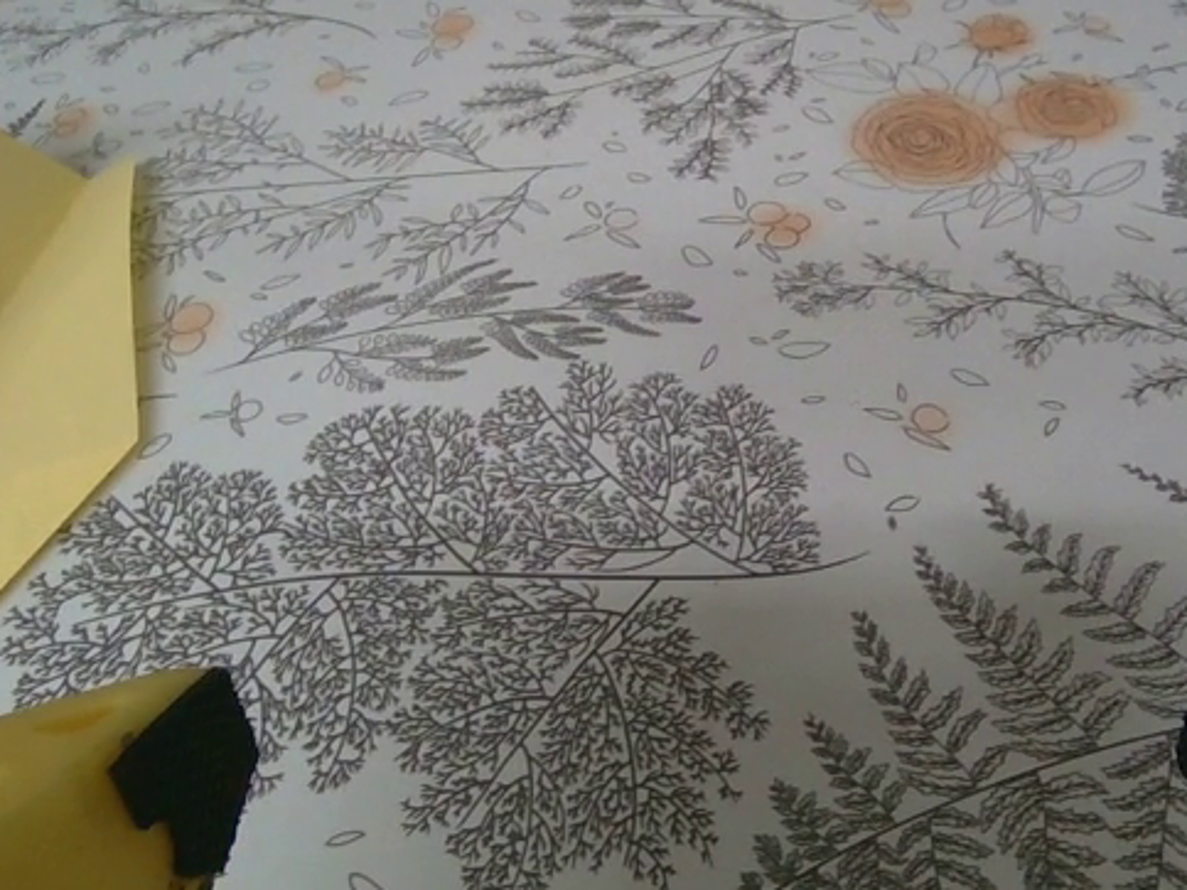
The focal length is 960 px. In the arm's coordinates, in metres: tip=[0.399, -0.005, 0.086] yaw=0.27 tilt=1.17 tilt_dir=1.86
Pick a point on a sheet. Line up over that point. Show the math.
Sheet: pixel (763, 333)
Spot straight below the gripper: (745, 888)
Error right in the picture ≈ 0.009 m
Error up in the picture ≈ 0.112 m
Picture right, in the arm's axes = (cos(yaw), sin(yaw)) = (cos(0.27), sin(0.27)) = (0.964, 0.267)
Picture up, in the arm's axes = (-sin(yaw), cos(yaw)) = (-0.267, 0.964)
Move = error right × picture right + error up × picture up = 0.009 × (0.964, 0.267) + 0.112 × (-0.267, 0.964) = (-0.021, 0.110) m
Target = tip + move = (0.399, -0.005) + (-0.021, 0.110) = (0.378, 0.105) m
Length of the move = √((-0.021)² + 0.110²) = 0.112 m
Lined up already (within 0.02 m)? 0.112 ≥ 0.02, so no
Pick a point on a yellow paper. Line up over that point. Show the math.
Yellow paper: pixel (25, 379)
Spot straight below the gripper: (745, 888)
Error right in the picture ≈ -0.163 m
Error up in the picture ≈ 0.108 m
Picture right, in the arm's axes = (cos(yaw), sin(yaw)) = (cos(0.27), sin(0.27)) = (0.964, 0.267)
Picture up, in the arm's axes = (-sin(yaw), cos(yaw)) = (-0.267, 0.964)
Move = error right × picture right + error up × picture up = -0.163 × (0.964, 0.267) + 0.108 × (-0.267, 0.964) = (-0.186, 0.061) m
Target = tip + move = (0.399, -0.005) + (-0.186, 0.061) = (0.213, 0.056) m
Length of the move = √((-0.186)² + 0.061²) = 0.196 m
Lined up already (within 0.02 m)? 0.196 ≥ 0.02, so no
